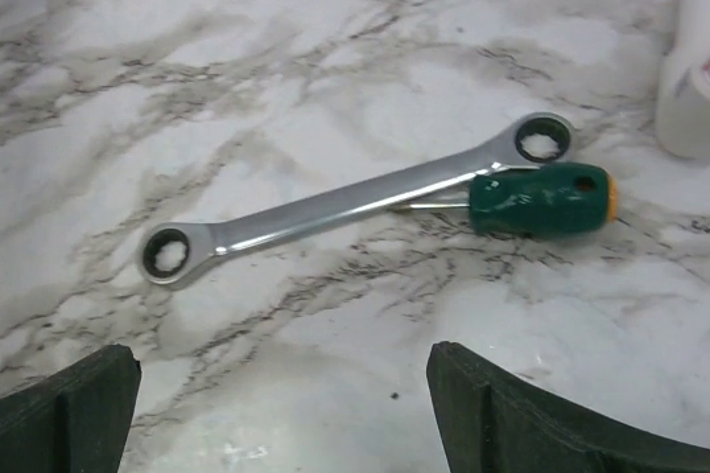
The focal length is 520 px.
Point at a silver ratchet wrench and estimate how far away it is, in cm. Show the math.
Position in the image: (203, 243)
Endpoints: (138, 266), (572, 126)
Apparent size = √((572 - 138)² + (266 - 126)²) = 456 px
Physical size ≈ 23.2 cm
Distance = focal length · physical size / apparent size = 520 · 23.2 / 456 = 26.5 cm
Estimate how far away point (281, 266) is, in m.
0.273
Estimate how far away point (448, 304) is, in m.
0.249
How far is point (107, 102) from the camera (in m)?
0.333
